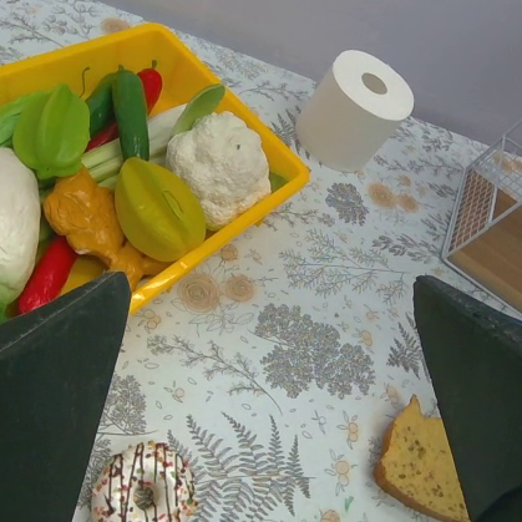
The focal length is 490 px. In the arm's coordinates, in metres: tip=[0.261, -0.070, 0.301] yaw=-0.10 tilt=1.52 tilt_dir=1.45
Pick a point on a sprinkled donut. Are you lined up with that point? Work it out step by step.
Sprinkled donut: pixel (141, 485)
Spot straight below the gripper: (118, 451)
Gap right in the image ~ 0.020 m
Gap up in the image ~ -0.019 m
Image right, in the arm's axes = (cos(yaw), sin(yaw)) = (cos(-0.10), sin(-0.10)) = (0.995, -0.100)
Image up, in the arm's axes = (-sin(yaw), cos(yaw)) = (0.100, 0.995)
Move = gap right * image right + gap up * image up = 0.020 * (0.995, -0.100) + (-0.019) * (0.100, 0.995) = (0.018, -0.021) m
New position = tip + move = (0.261, -0.070) + (0.018, -0.021) = (0.279, -0.091) m
Length of the move = sqrt(0.018**2 + (-0.021)**2) = 0.028 m
Lined up (within 0.02 m)? 0.028 >= 0.02, so no
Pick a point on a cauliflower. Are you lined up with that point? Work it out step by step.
Cauliflower: pixel (216, 167)
Spot straight below the gripper: (118, 451)
Gap right in the image ~ 0.032 m
Gap up in the image ~ 0.224 m
Image right, in the arm's axes = (cos(yaw), sin(yaw)) = (cos(-0.10), sin(-0.10)) = (0.995, -0.100)
Image up, in the arm's axes = (-sin(yaw), cos(yaw)) = (0.100, 0.995)
Move = gap right * image right + gap up * image up = 0.032 * (0.995, -0.100) + 0.224 * (0.100, 0.995) = (0.054, 0.220) m
New position = tip + move = (0.261, -0.070) + (0.054, 0.220) = (0.315, 0.150) m
Length of the move = sqrt(0.054**2 + 0.220**2) = 0.227 m
Lined up (within 0.02 m)? 0.227 >= 0.02, so no
